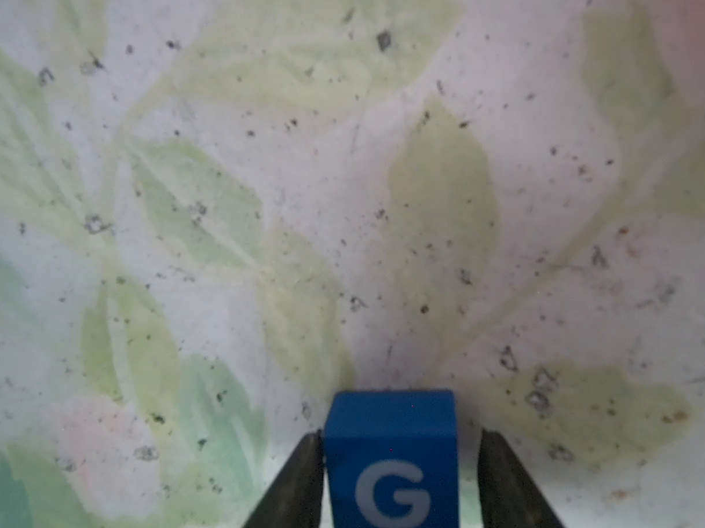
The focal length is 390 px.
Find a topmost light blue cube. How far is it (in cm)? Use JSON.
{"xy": [390, 433], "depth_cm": 8.5}
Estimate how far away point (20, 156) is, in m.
0.09
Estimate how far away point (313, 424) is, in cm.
10.3
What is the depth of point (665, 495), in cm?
10.0
